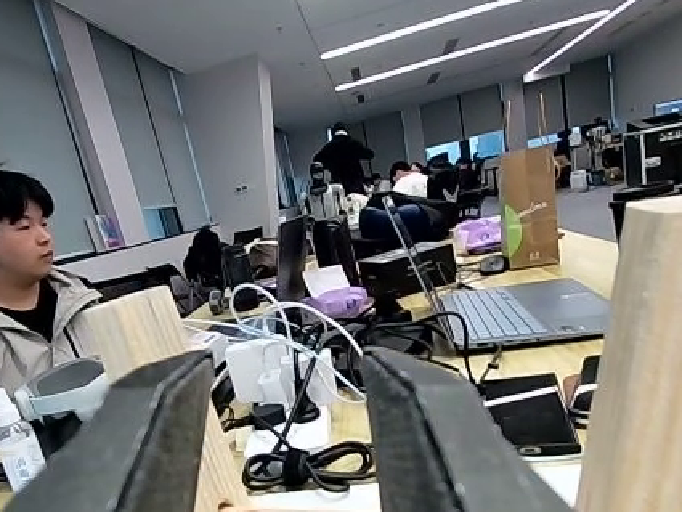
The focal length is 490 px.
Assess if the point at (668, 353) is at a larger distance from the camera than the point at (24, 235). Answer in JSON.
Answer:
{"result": false}
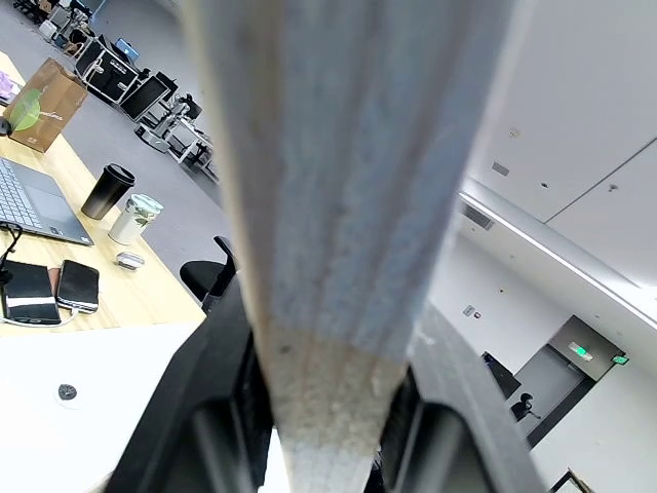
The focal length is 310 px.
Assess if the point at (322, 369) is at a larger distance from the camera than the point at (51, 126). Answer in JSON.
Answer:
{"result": false}
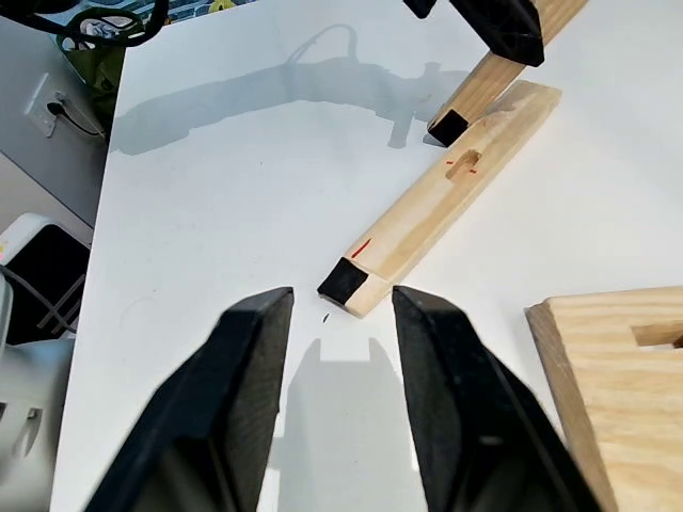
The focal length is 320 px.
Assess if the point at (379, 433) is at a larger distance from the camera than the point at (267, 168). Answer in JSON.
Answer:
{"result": false}
